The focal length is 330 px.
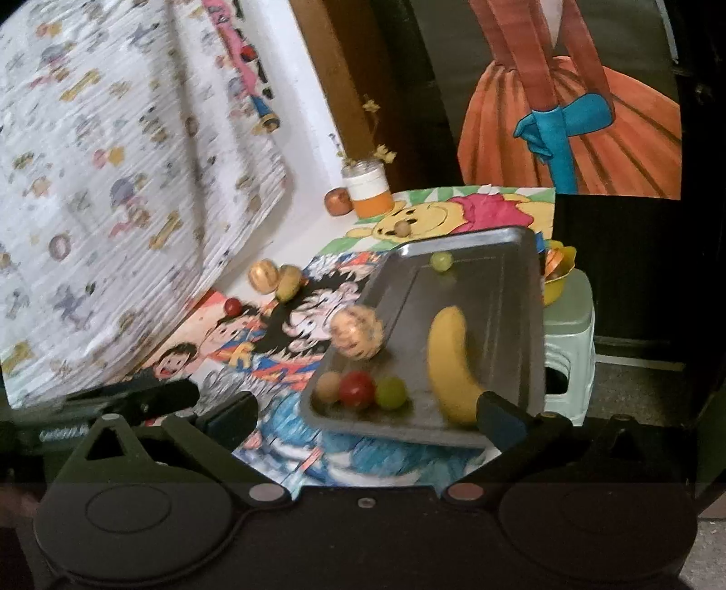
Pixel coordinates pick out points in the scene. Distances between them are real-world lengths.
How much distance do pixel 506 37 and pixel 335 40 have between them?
15.01 inches

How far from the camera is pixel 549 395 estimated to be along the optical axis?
0.74 metres

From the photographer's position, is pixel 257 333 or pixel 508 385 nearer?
pixel 508 385

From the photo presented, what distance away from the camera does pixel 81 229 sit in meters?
0.33

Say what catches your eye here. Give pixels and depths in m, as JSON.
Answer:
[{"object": "metal tray", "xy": [507, 253], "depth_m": 0.379}, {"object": "red tomato", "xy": [356, 389], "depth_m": 0.271}, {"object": "small tan fruit", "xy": [327, 386], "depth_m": 0.291}, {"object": "striped round melon", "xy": [356, 332], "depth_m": 0.305}, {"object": "small brown ball", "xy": [402, 228], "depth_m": 0.534}, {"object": "banana", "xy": [451, 363], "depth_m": 0.242}]

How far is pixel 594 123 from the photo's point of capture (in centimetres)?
54.9

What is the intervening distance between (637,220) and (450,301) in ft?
2.25

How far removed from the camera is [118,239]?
38.1 centimetres

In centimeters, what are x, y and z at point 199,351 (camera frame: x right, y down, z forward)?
(-24.2, 5.6, 44.9)

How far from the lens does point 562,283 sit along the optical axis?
0.64 m

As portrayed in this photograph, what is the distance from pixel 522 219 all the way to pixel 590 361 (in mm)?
435

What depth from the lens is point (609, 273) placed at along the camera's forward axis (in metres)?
0.76

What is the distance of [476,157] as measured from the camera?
2.530 ft

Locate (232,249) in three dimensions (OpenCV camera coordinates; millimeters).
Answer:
(-234, -110, 555)

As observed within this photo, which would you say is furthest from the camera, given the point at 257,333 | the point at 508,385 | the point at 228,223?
the point at 228,223

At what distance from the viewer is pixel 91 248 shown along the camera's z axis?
349 millimetres

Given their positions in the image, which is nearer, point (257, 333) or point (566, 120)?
point (257, 333)

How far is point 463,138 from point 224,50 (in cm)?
59.2
